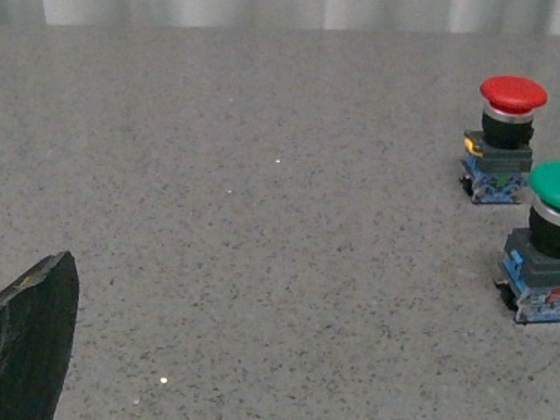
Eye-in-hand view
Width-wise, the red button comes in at 36 millimetres.
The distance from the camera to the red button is 349 millimetres.
